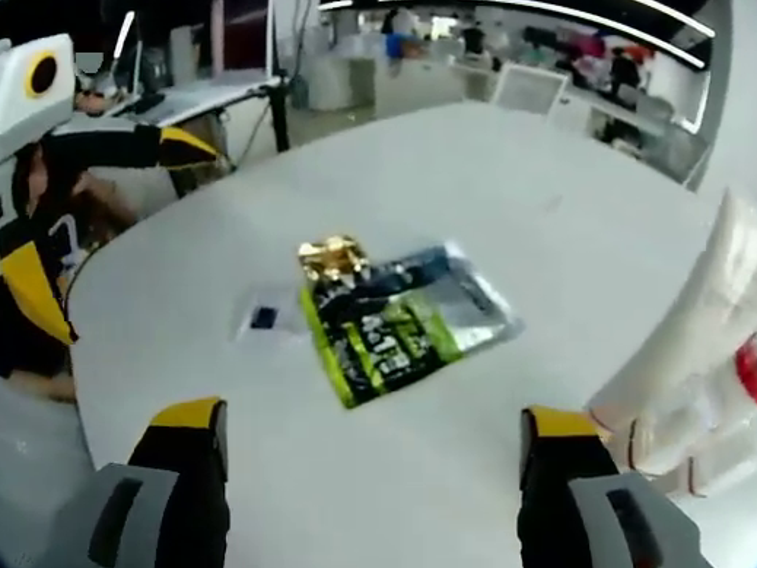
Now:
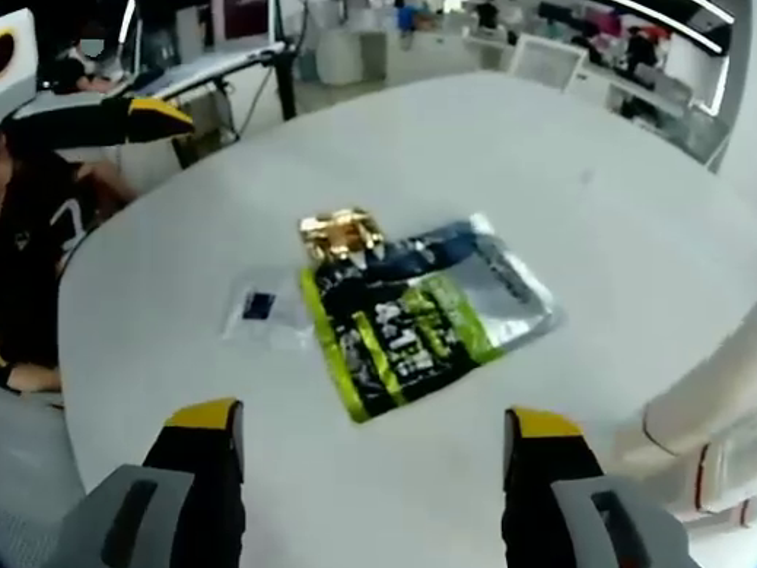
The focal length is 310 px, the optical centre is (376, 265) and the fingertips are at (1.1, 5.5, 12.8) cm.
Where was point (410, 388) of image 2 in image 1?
[391, 381]
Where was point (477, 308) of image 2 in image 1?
[447, 319]
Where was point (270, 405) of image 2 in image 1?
[271, 398]
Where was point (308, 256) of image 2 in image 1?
[305, 277]
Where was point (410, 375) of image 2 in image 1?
[391, 372]
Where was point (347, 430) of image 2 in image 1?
[339, 415]
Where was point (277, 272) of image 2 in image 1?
[279, 289]
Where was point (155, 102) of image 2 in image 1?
[179, 133]
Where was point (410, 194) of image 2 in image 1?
[393, 223]
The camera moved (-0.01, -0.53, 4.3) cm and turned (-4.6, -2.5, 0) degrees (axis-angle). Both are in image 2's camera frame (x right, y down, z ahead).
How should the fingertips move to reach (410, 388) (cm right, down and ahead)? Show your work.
Match in image 1: (391, 381)
Lens distortion: small
Corrected for the turn = (391, 381) rotated by (4.6, 2.5, 0) degrees = (404, 354)
Parallax in y = 354 - 388 = -34 px
Pixels from centre = 354 - 265 = 89 px
Depth = (focal length · move down - pixels from centre · move ahead) / parallax = (310 · (-0.53) - 89 · 4.3) / (-34) = (-164.3 - 382.7) / (-34) = -547 / (-34) = 16.1 cm
Right of the camera ≈ 1.9 cm
Down from the camera ≈ 6.8 cm
From the fingertips = (right, down, depth) - fingertips = (1.9, 6.8, 16.1) - (1.1, 5.5, 12.8) = (0.8, 1.3, 3.3) cm
Between the fingers? no
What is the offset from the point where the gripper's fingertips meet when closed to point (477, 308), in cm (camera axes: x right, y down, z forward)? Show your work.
Match in image 1: (447, 319)
Lens distortion: too large to triangulate
Depth by eye ≈ 19.5 cm
Right of the camera ≈ 6.7 cm
Down from the camera ≈ 2.8 cm
From the fingertips = (right, down, depth) - fingertips = (6.7, 2.8, 19.5) - (1.1, 5.5, 12.8) = (5.6, -2.7, 6.7) cm
Between the fingers? no
